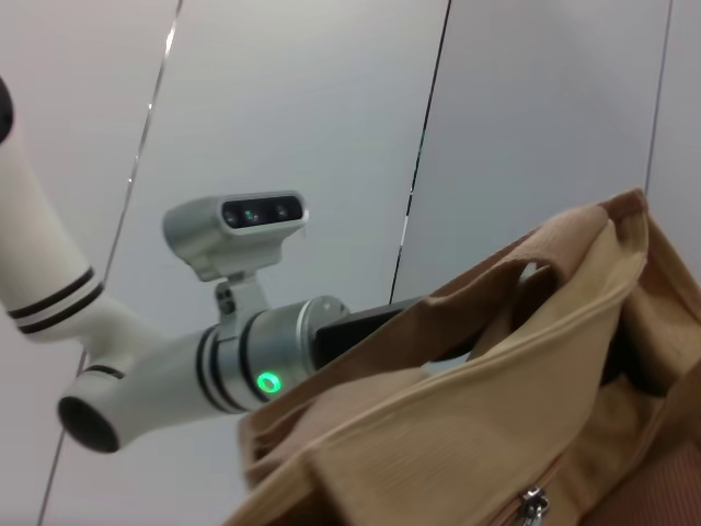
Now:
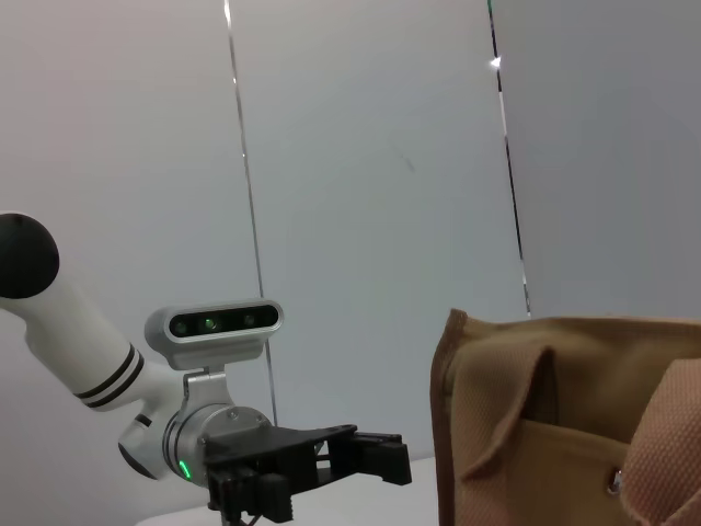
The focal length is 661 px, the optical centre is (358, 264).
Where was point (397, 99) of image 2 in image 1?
[315, 162]
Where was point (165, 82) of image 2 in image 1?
[84, 46]
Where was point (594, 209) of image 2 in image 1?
hidden
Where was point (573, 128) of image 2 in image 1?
[468, 253]
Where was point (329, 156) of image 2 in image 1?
[227, 188]
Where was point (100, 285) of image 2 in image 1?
out of view
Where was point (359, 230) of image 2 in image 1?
hidden
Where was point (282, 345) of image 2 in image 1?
hidden
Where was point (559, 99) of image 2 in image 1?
[463, 221]
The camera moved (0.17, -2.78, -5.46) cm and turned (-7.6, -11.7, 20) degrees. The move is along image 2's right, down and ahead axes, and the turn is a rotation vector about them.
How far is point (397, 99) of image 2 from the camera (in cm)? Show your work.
Same point in image 1: (315, 162)
Lens distortion: small
Corrected for the turn = (315, 162) rotated by (7.6, 11.7, -20) degrees = (400, 69)
Parallax in y = 69 − 99 = -30 px
Pixels from centre = 69 − 264 = -195 px
Depth = (focal length × move down − pixels from centre × move ahead) ÷ parallax = (661 × (-2.78) − (-195) × (-5.46)) ÷ (-30) = (-1837.58 − 1064.7) ÷ (-30) = -2902.28 ÷ (-30) = 96.7 cm
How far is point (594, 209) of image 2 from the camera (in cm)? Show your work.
Same point in image 1: hidden, so can't triangulate
Depth ≈ 86.6 cm
